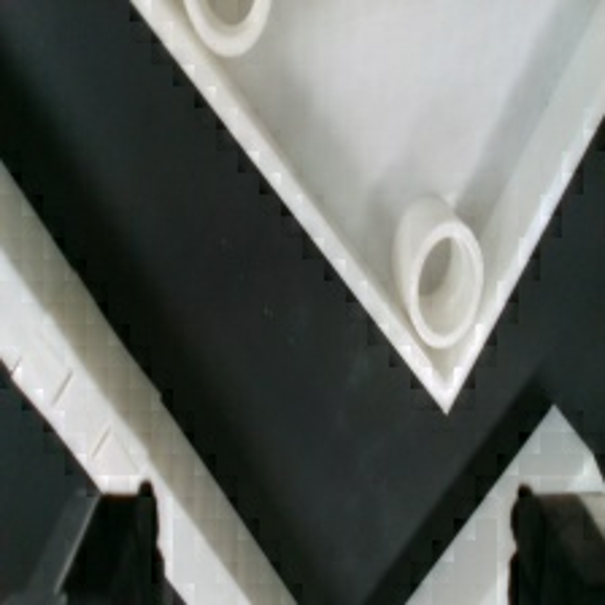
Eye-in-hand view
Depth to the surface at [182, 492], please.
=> 18.9 cm.
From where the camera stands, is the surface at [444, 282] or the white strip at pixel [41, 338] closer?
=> The white strip at pixel [41, 338].
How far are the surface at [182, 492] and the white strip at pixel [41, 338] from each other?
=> 6.6 cm.
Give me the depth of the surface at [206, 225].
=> 19.1 cm.
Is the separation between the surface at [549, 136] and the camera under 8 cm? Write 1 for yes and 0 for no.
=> 0
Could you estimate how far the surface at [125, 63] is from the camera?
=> 17.4 cm.
